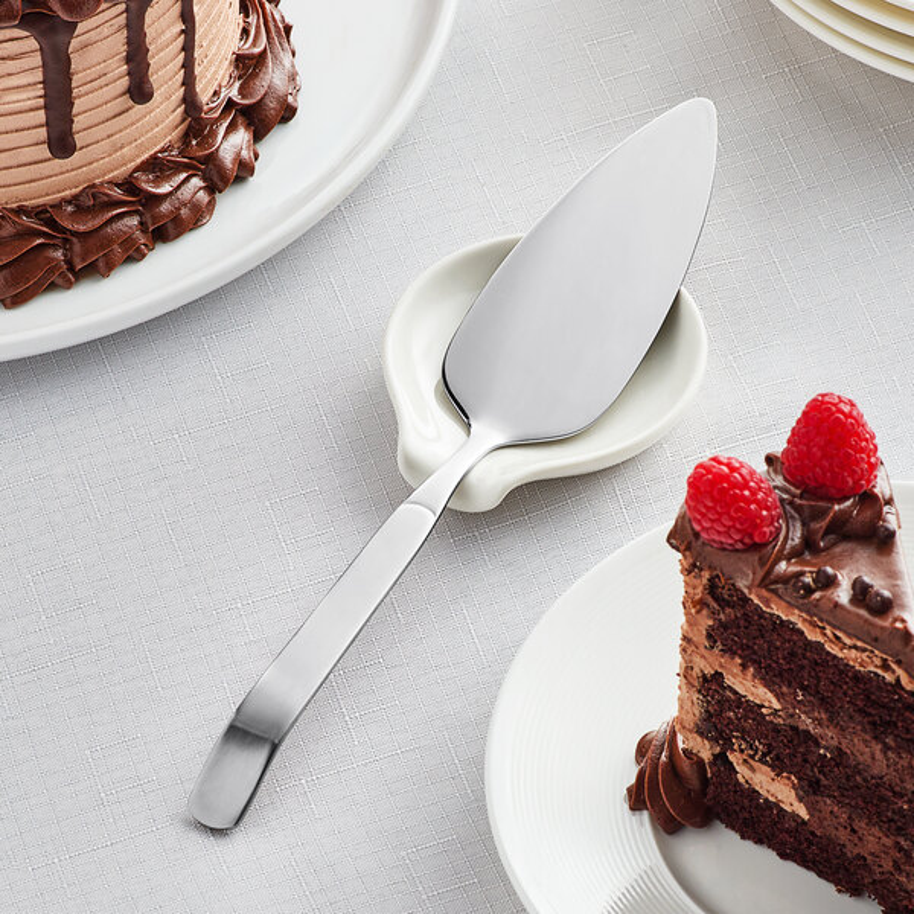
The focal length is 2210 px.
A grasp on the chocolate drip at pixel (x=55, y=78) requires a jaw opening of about 8 mm.
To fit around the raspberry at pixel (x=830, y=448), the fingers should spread 22 mm.
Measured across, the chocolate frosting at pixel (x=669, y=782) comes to 21 mm.
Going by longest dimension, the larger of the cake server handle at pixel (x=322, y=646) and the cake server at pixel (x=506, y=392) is the cake server.
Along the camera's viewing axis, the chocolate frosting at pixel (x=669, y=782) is 556 mm out.
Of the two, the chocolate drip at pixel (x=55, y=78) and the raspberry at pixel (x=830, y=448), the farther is the chocolate drip.
